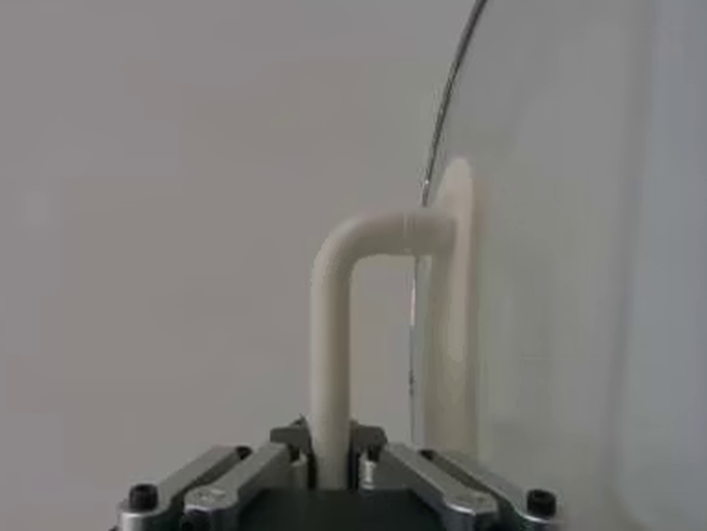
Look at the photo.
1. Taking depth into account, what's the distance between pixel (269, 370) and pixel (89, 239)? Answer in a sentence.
It's about 22.0 centimeters.
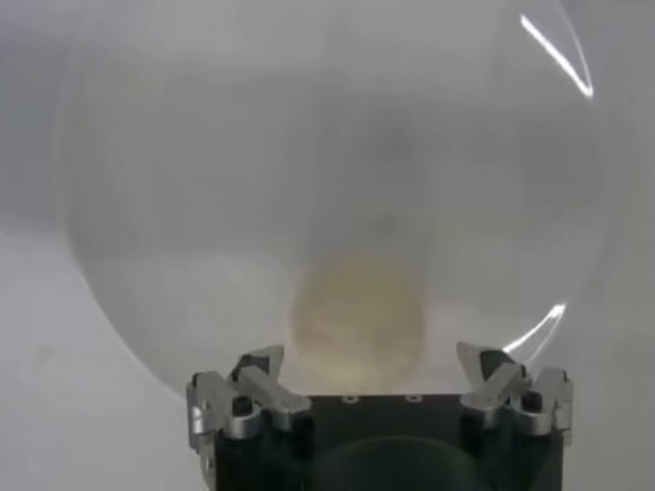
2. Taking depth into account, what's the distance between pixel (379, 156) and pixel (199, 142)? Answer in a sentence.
It's about 10.3 centimeters.
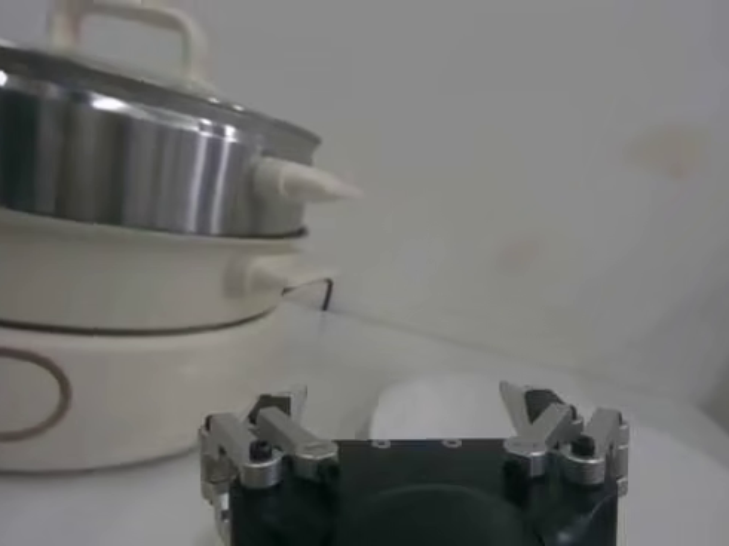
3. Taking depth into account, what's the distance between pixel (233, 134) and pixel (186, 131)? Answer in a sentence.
It's about 2.8 centimeters.
